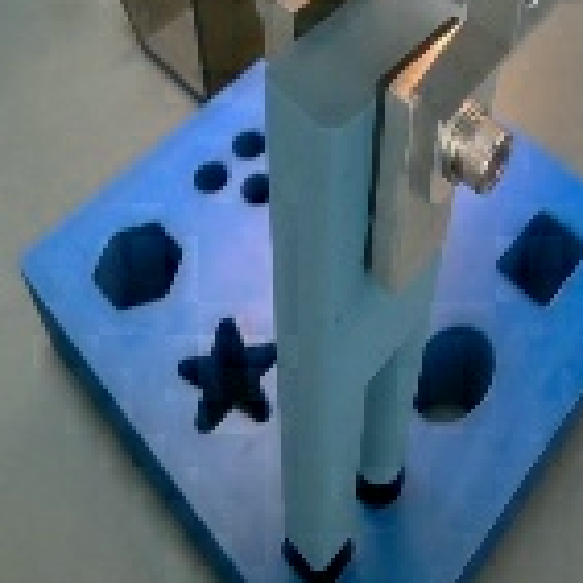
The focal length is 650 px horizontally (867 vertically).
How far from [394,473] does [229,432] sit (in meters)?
0.072

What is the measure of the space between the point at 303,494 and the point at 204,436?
0.084 metres

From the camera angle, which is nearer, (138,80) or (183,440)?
(183,440)

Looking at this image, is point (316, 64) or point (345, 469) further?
point (345, 469)

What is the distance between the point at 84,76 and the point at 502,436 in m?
0.350

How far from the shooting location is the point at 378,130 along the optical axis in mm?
120

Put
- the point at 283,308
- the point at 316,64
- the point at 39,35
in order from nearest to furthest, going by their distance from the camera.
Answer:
the point at 316,64
the point at 283,308
the point at 39,35

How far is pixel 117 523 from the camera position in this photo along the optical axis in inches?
12.07

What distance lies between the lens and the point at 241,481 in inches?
10.25

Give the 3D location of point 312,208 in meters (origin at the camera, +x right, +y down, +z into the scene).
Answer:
(0.004, -0.012, 0.126)

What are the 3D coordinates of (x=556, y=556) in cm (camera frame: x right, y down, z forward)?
(12.2, 9.1, 28.8)

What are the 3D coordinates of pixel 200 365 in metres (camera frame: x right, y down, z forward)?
(-0.041, 0.025, 0.294)

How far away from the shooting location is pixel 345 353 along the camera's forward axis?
0.510 feet

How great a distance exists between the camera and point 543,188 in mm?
331

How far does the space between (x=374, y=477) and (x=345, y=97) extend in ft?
0.490

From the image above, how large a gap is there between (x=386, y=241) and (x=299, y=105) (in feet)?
0.091

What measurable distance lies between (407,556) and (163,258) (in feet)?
0.567

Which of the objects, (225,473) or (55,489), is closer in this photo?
(225,473)

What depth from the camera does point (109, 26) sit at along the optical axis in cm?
50.0

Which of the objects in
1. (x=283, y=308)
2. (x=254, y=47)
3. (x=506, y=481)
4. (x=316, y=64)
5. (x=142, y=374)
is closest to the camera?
(x=316, y=64)

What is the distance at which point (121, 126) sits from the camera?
0.444 metres

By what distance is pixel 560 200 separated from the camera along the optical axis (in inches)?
12.85

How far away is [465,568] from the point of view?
0.784ft
